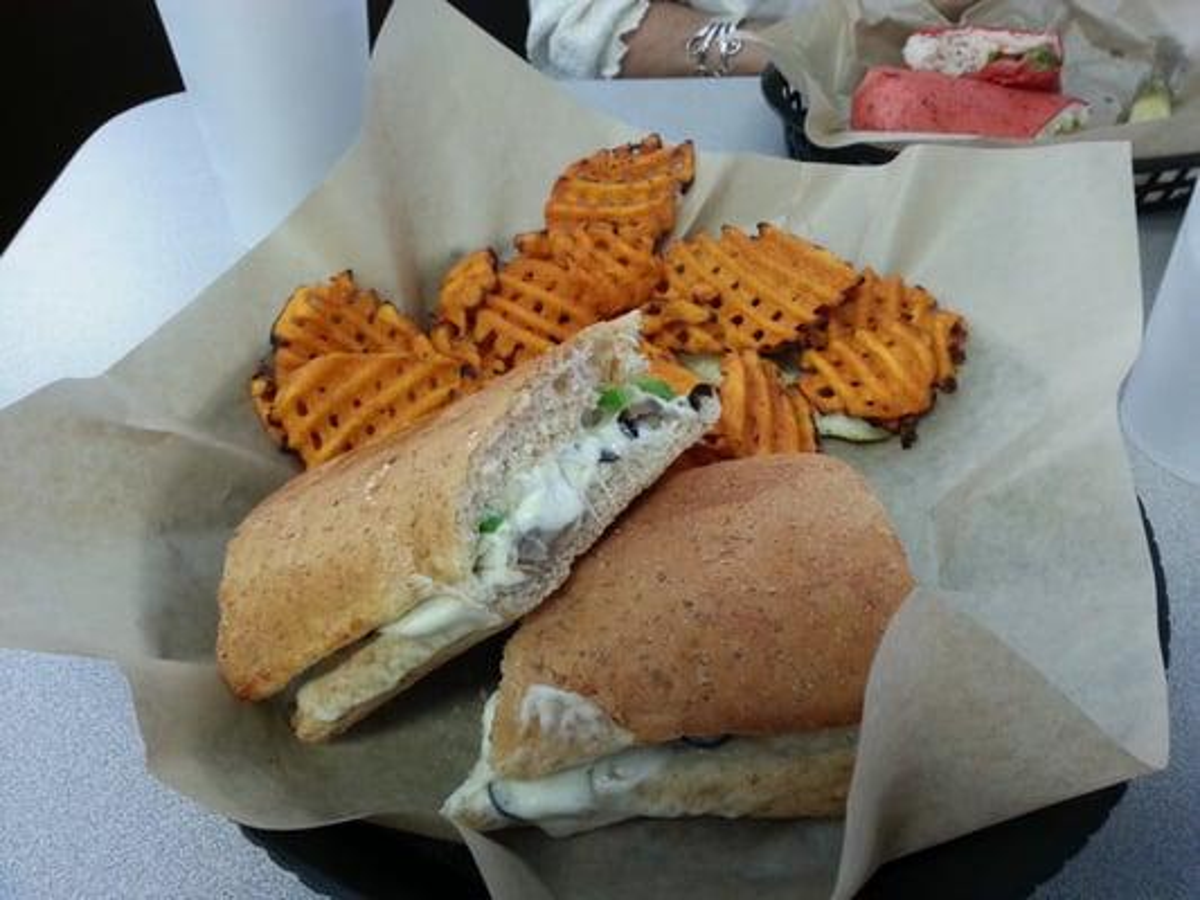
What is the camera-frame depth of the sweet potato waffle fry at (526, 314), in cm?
36.0
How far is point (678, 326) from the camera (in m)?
0.37
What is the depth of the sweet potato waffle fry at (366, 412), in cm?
32.8
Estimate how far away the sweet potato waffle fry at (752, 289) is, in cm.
36.9
